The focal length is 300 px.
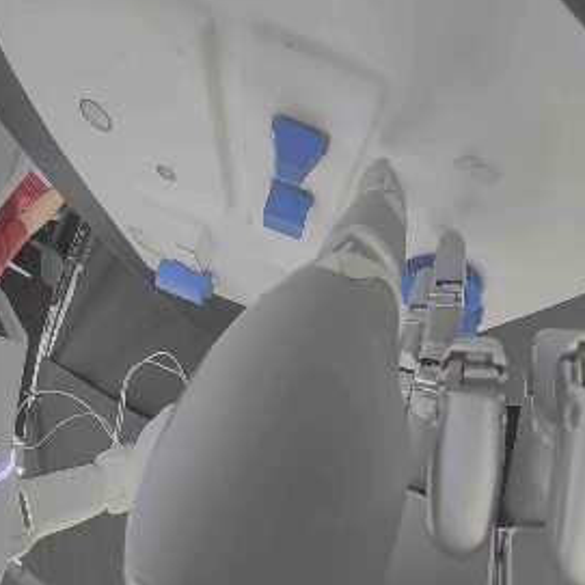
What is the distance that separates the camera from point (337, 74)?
0.094m

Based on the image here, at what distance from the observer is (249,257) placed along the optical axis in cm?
26.5

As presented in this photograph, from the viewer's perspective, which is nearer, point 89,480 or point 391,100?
point 391,100

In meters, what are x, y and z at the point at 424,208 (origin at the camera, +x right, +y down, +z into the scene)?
(0.067, -0.036, 0.139)

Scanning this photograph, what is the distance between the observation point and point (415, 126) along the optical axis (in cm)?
10.2

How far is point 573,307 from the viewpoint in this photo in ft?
0.476

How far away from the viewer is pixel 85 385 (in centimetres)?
118.1

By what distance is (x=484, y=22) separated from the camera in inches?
2.37

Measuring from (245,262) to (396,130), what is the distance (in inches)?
7.59

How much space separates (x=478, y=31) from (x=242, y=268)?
0.255m

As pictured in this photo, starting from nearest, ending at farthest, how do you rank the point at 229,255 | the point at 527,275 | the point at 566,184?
the point at 566,184 < the point at 527,275 < the point at 229,255

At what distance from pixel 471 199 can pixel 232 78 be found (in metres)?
0.118

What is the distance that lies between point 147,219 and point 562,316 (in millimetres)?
342

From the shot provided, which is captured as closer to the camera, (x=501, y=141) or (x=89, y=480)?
(x=501, y=141)

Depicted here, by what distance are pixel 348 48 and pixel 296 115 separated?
1.19 inches

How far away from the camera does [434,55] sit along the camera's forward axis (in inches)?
3.00

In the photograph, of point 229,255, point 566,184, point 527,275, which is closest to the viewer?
point 566,184

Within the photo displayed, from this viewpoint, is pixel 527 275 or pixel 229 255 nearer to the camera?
pixel 527 275

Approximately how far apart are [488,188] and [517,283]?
8.2cm

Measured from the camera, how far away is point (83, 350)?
127.2 cm

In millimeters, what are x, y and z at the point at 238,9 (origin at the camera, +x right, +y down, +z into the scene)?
(-22, -80, 86)

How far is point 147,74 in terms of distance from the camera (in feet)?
0.364

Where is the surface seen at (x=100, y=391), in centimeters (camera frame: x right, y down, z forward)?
(-91.1, 35.3, 119.2)
